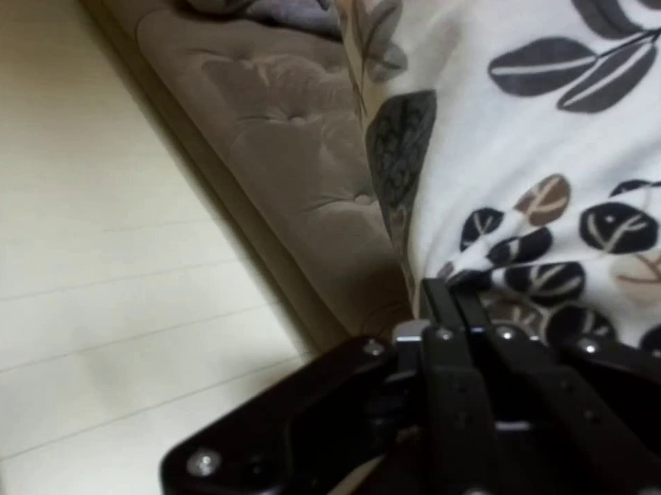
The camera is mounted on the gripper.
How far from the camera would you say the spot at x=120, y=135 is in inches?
30.7 inches
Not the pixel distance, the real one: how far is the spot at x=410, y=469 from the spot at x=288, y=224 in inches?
19.8 inches
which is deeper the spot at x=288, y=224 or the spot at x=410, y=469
the spot at x=288, y=224
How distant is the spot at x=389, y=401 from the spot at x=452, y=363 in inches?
0.8 inches
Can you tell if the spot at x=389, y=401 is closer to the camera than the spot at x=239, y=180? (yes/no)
yes
